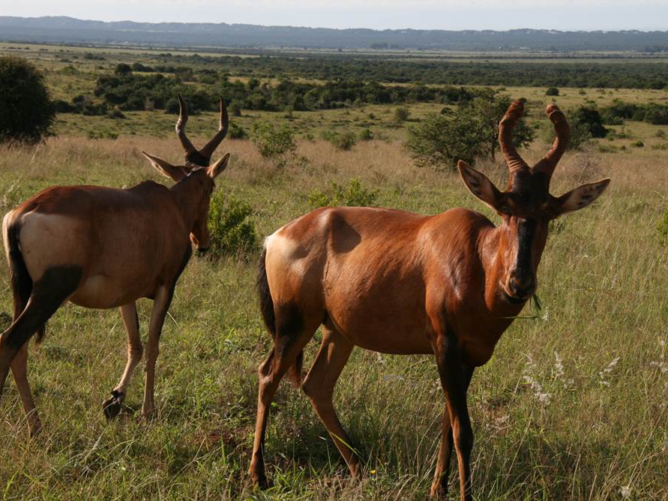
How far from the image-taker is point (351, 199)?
11836mm

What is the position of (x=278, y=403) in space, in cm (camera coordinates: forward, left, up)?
(576, 43, -117)

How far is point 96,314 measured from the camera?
775cm

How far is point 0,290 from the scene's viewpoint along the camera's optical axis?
810 centimetres

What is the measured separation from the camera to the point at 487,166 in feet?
61.6

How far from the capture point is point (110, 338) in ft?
22.8

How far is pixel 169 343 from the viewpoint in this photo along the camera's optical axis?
22.6 feet

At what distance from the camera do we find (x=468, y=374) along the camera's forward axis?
439cm

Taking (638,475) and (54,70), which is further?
(54,70)

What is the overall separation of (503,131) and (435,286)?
0.97 m

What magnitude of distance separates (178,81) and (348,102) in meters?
16.4

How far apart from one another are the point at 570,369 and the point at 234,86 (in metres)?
59.2

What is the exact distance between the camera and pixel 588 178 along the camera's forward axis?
18753 mm

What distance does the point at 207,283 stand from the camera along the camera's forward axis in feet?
29.0

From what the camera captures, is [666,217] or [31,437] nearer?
[31,437]

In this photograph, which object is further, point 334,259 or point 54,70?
point 54,70

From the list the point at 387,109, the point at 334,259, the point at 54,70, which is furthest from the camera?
the point at 54,70

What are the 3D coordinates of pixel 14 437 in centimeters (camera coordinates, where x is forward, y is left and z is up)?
(466, 198, -116)

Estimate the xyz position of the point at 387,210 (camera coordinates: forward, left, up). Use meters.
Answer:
(5.06, -0.36, 0.27)

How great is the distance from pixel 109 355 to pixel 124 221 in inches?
55.2

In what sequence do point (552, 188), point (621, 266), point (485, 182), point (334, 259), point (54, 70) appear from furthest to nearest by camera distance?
1. point (54, 70)
2. point (552, 188)
3. point (621, 266)
4. point (334, 259)
5. point (485, 182)

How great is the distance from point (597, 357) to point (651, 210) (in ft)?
27.8

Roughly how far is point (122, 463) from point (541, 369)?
11.8 ft
